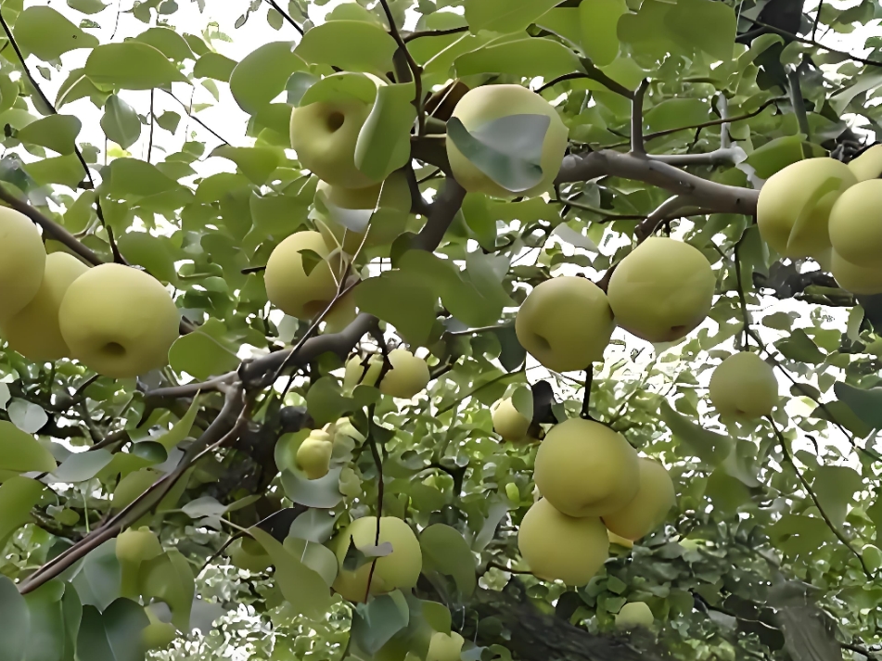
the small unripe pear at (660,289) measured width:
0.07 metres.
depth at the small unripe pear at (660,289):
0.82 metres.
